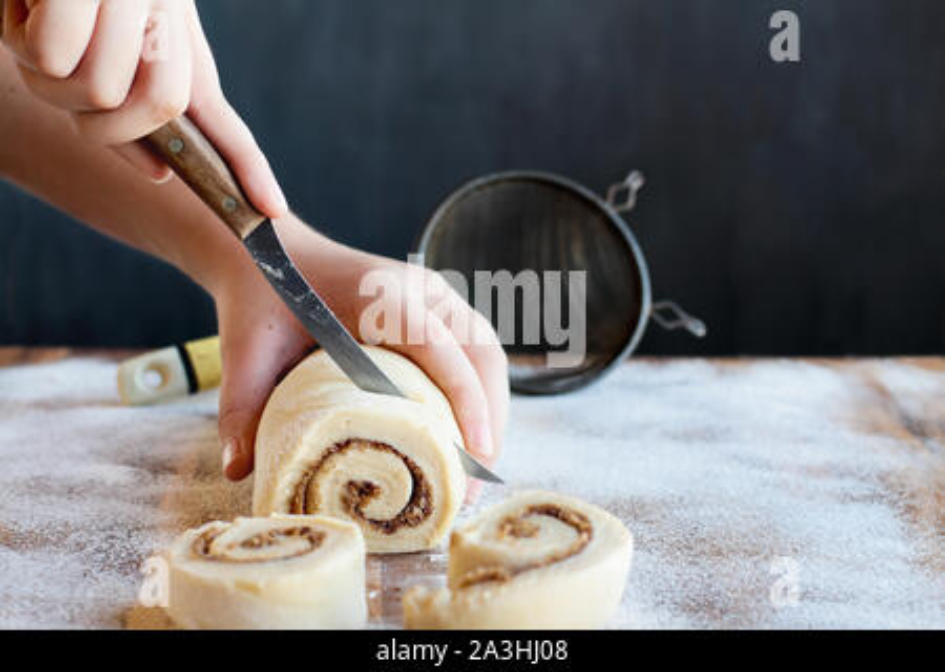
Please, the length of the cinnamon roll dough at (530,570)? Roughly is fine. I'd say 3 inches.
how wide would u say the sifter metal rim at (620,227) is
Roughly is fine. Around 5 inches, I'd say.
How far is the cinnamon roll dough at (530,570) away from the knife at (274,257)? Roughly is fine. They're about 6 inches apart.
